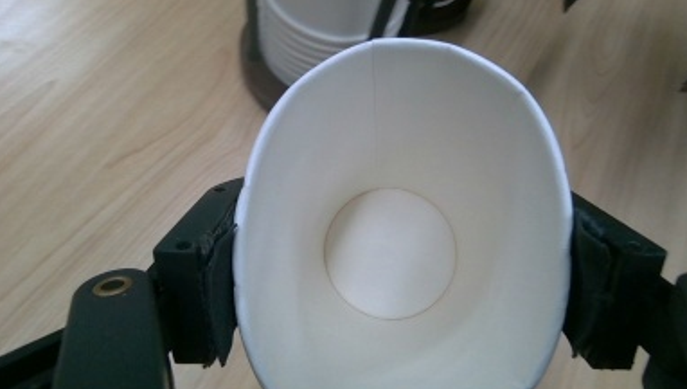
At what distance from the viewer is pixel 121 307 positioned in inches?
2.40

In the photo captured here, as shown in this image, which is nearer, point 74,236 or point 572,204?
point 572,204

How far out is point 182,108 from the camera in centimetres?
21.8

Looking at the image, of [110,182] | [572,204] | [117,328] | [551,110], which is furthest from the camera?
[551,110]

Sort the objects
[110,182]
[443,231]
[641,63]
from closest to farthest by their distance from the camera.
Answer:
[443,231] → [110,182] → [641,63]

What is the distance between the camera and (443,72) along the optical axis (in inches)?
3.48

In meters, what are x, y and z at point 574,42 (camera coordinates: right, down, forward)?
(0.177, -0.117, 0.297)

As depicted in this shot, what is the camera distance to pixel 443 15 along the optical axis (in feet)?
0.874

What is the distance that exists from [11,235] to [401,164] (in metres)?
0.183

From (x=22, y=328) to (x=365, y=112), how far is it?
17.4 centimetres

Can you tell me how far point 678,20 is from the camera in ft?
1.088

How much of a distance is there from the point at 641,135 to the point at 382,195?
0.242 metres

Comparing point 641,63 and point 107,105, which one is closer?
point 107,105

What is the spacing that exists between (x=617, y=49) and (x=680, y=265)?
17.2 centimetres

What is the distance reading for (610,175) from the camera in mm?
251

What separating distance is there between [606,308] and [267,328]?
6.5 centimetres

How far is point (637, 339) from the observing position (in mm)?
70

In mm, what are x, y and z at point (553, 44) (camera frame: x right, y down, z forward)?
(158, -113, 293)

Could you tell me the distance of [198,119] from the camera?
217 millimetres

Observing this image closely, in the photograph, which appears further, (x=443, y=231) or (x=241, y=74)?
(x=241, y=74)

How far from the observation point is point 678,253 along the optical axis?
0.236 m

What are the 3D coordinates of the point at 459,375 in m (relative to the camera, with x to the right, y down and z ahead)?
(0.024, 0.038, 0.082)

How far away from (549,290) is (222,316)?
0.214ft
